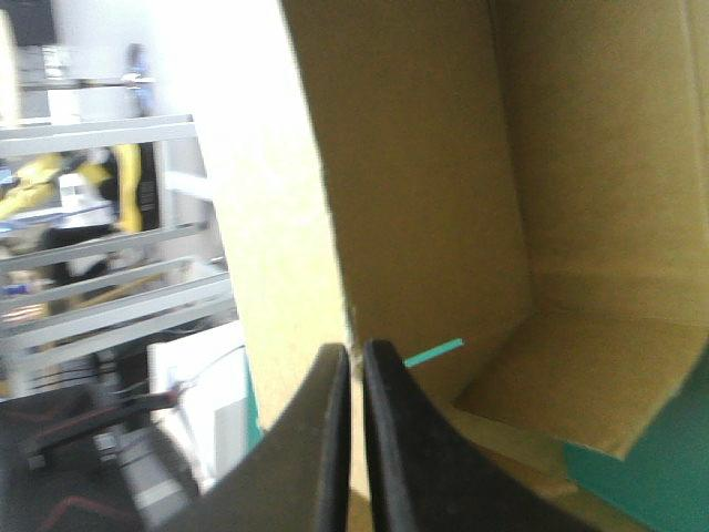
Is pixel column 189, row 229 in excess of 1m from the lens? yes
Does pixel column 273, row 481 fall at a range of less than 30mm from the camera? no
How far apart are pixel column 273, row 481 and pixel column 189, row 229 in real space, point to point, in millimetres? around 2335mm
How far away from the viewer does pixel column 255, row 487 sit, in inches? around 2.7in
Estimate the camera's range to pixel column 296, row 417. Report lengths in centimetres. around 8.6cm
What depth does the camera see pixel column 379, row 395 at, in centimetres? around 9.2cm
